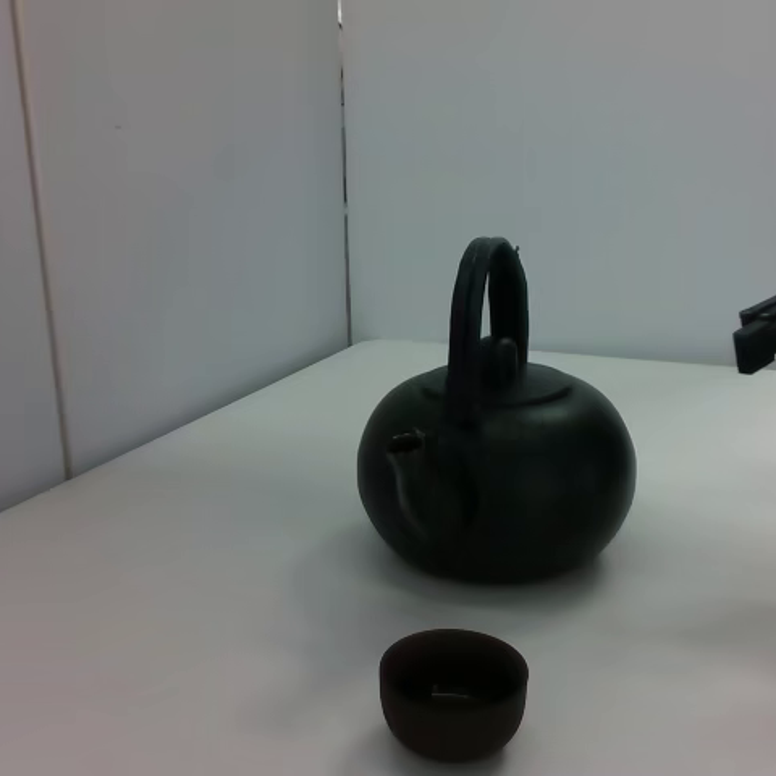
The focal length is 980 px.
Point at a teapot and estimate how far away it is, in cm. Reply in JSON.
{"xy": [495, 461], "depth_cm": 42.3}
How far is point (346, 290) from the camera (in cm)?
94.9
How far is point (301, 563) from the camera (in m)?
0.487
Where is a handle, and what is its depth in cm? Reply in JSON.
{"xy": [492, 257], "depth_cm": 44.7}
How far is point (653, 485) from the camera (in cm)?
57.1
